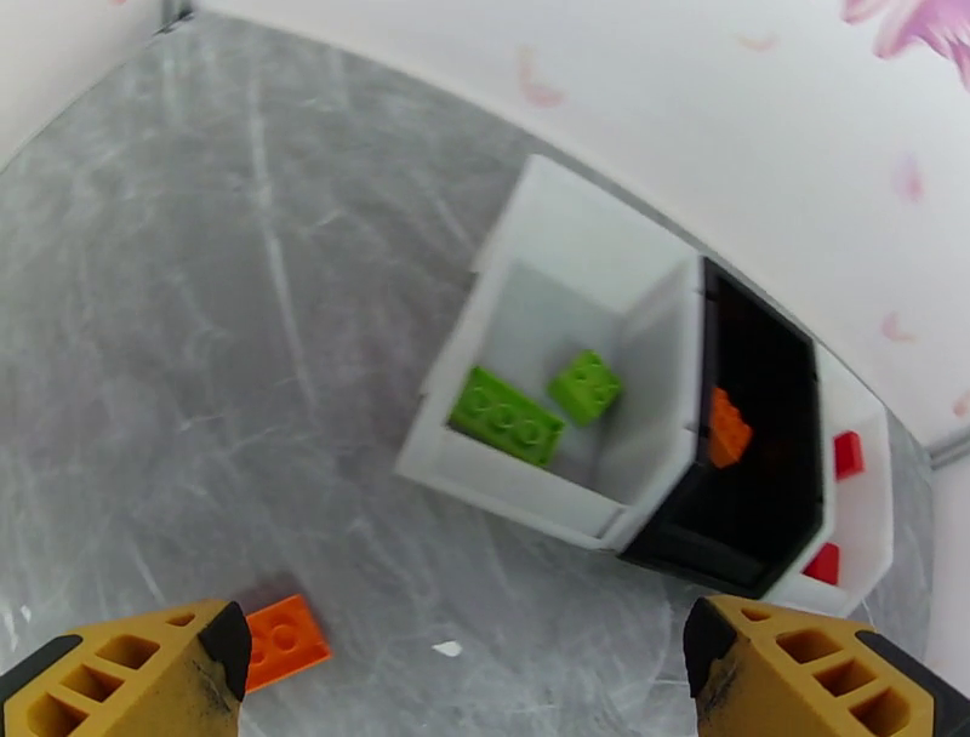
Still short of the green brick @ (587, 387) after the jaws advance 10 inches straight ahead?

no

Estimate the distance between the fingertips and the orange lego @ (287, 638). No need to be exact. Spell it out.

six inches

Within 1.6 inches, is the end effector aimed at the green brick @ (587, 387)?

no

